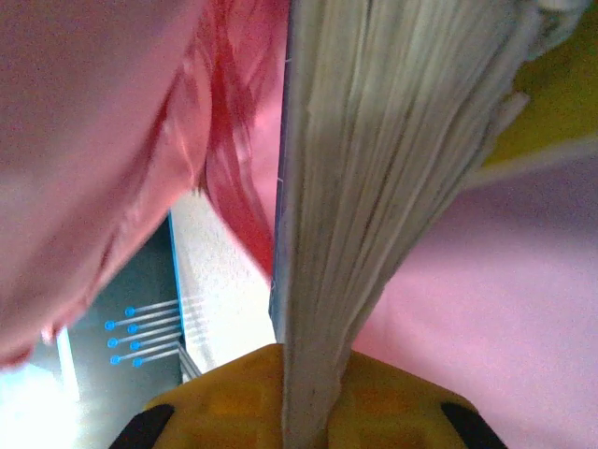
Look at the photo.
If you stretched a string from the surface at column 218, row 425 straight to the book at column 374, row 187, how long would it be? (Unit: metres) Estimated: 0.046 m.
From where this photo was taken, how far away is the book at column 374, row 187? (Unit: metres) Close to 0.060 m.
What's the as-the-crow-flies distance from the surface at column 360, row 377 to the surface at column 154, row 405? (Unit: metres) Just about 0.039 m.
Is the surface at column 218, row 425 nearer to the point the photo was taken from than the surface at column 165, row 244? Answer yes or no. Yes
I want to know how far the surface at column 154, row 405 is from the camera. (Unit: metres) It's 0.064 m away.
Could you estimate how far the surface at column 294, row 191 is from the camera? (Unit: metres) Looks like 0.057 m.
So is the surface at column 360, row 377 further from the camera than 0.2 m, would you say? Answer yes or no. No
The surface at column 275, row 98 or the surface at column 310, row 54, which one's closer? Closer: the surface at column 310, row 54
